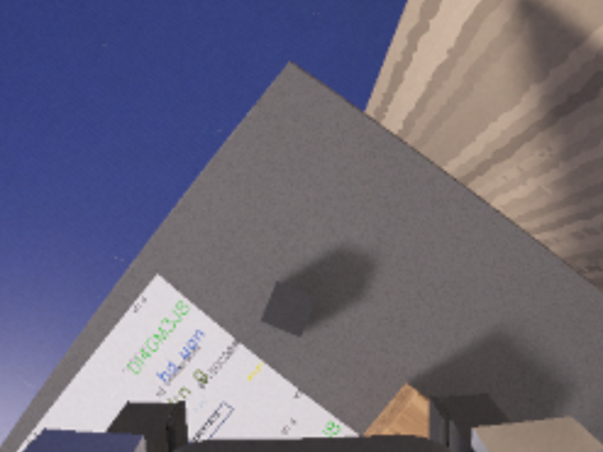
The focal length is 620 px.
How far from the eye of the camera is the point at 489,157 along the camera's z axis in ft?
3.140

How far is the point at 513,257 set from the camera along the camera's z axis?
0.362 meters

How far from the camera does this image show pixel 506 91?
74.1 centimetres

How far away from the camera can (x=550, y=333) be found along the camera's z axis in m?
0.356

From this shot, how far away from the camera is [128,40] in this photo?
1.269 m

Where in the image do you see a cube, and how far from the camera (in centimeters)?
(289,309), 33.3 centimeters

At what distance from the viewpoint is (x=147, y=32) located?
50.06 inches

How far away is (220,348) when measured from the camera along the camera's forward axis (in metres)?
0.352

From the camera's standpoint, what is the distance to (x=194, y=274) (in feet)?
1.173
